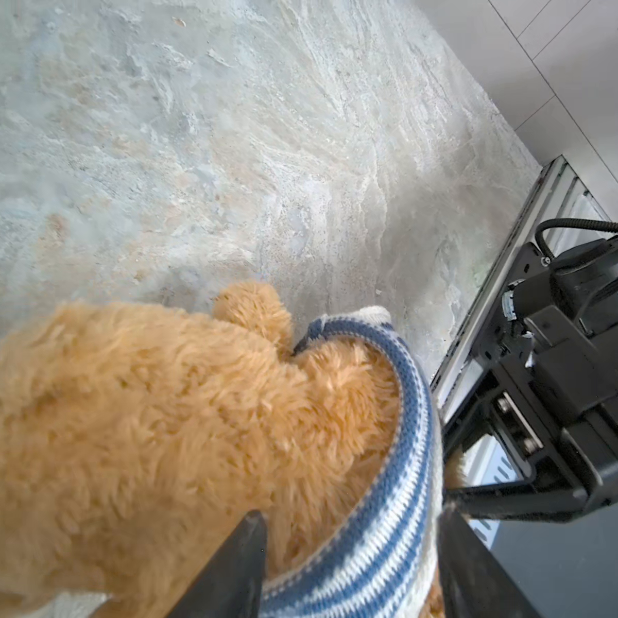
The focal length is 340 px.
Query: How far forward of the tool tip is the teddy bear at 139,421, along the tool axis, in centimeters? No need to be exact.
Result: About 3 cm
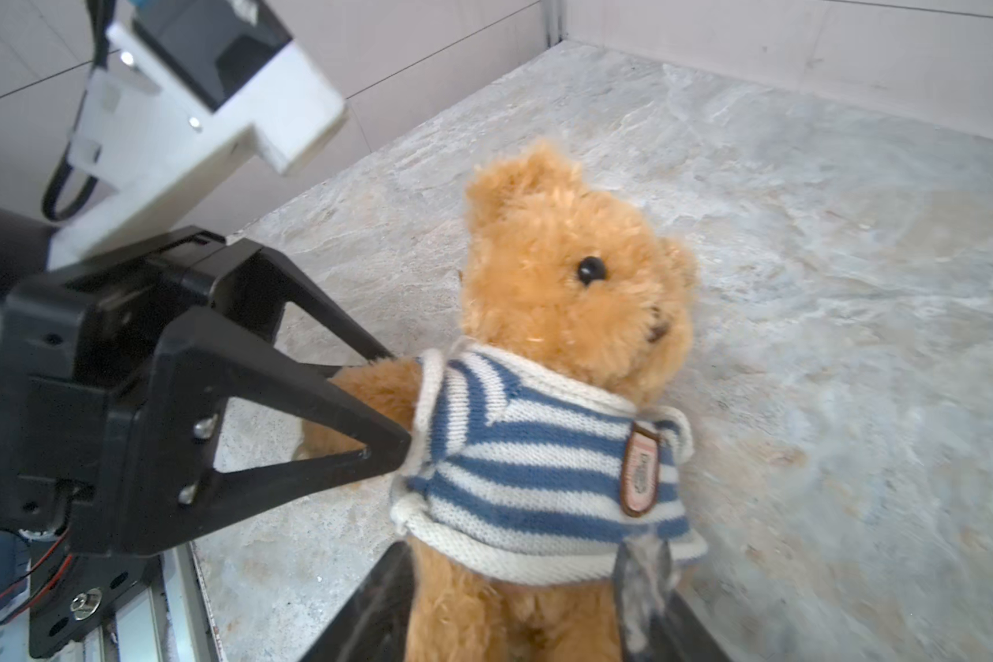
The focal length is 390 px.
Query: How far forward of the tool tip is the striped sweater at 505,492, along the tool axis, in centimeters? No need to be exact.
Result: About 4 cm
